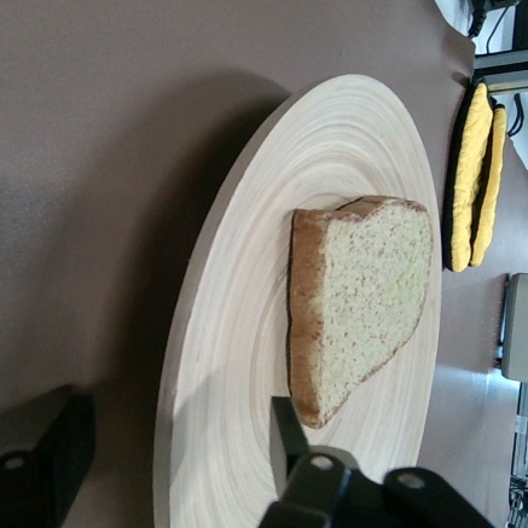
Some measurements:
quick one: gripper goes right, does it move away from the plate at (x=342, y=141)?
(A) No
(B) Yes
A
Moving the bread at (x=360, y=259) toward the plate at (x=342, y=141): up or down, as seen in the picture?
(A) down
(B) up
B
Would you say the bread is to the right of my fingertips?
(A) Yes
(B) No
A
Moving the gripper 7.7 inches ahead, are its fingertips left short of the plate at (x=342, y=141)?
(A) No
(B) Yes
A
